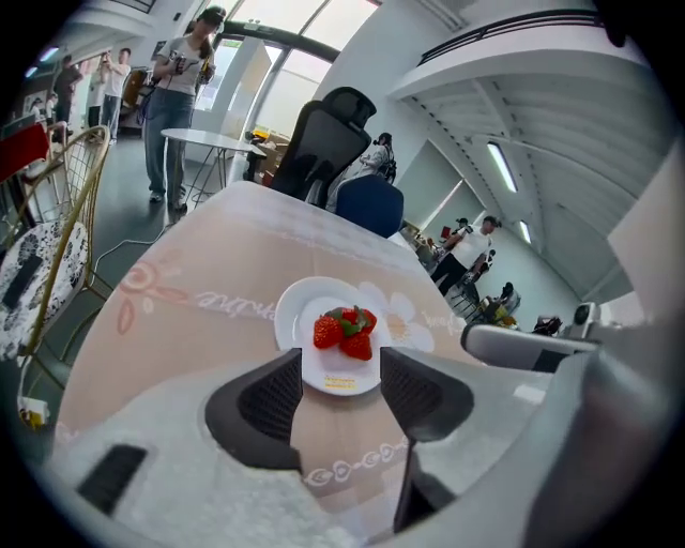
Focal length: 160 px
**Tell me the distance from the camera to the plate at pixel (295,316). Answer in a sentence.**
The depth is 17.8 cm.

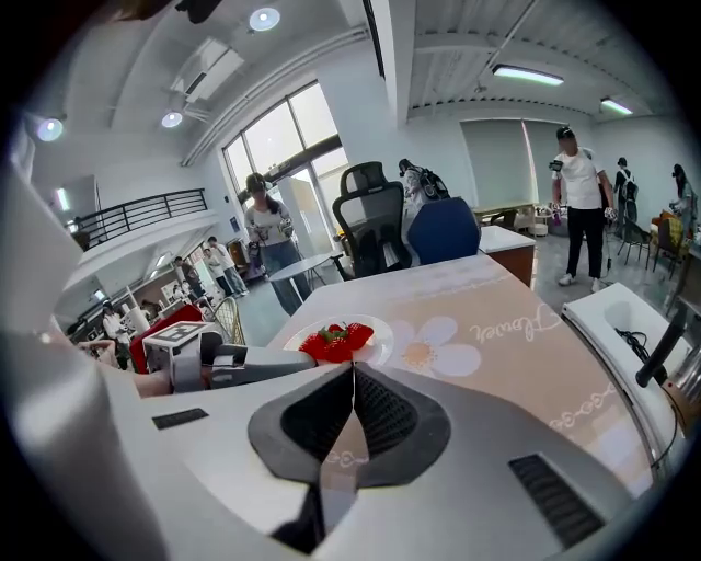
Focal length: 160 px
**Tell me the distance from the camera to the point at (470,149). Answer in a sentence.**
The depth is 237.0 cm.

